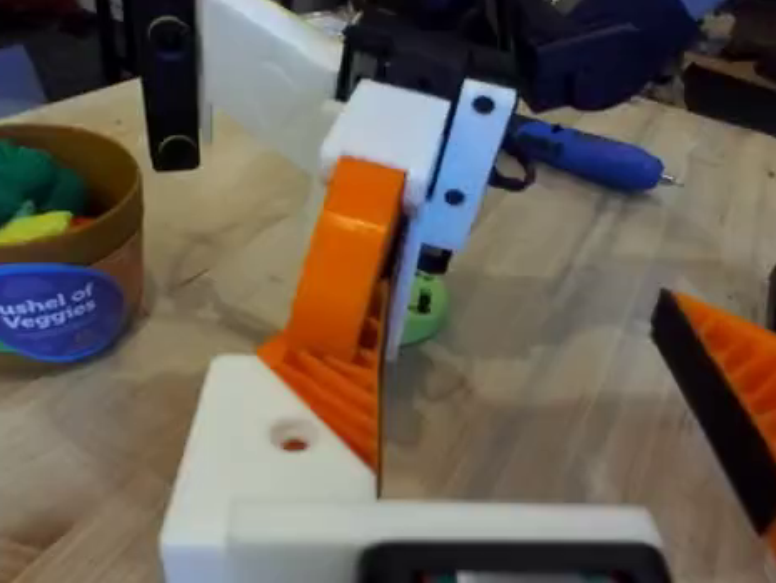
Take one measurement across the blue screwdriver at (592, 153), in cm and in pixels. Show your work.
Actual size ≈ 4.6 cm
Edges: (585, 179), (597, 135)
Apparent size = √((597 − 585)² + (179 − 135)²) = 46 px
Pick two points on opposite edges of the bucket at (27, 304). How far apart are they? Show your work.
Actual size ≈ 14.9 cm
Edges: (0, 126), (0, 368)
Apparent size = 368 − 126 = 242 px
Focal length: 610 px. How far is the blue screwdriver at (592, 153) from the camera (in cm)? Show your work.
Depth = focal length × actual size ÷ apparent size = 610 × 4.6 ÷ 46 = 61.0 cm
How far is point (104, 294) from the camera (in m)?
0.338
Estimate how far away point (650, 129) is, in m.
0.809
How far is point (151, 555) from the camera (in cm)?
27.8
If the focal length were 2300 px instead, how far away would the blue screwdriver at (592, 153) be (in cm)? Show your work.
Depth = focal length × actual size ÷ apparent size = 2300 × 4.6 ÷ 46 = 230.0 cm
